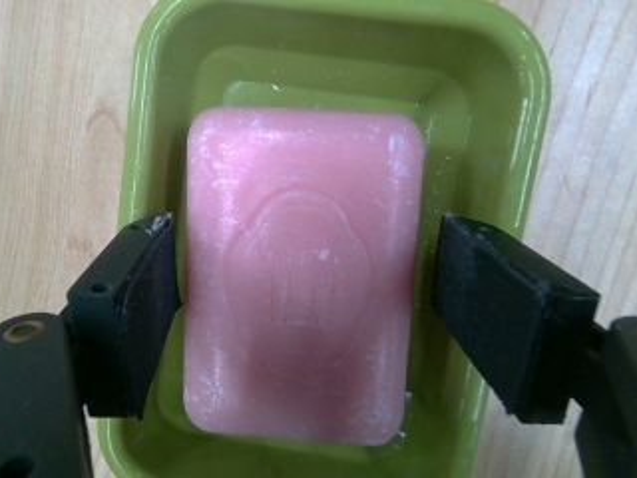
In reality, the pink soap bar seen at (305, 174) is 42 mm wide.
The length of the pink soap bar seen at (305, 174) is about 62 mm.
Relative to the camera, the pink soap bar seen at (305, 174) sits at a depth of 77 mm.
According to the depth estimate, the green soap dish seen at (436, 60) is 99 mm from the camera.
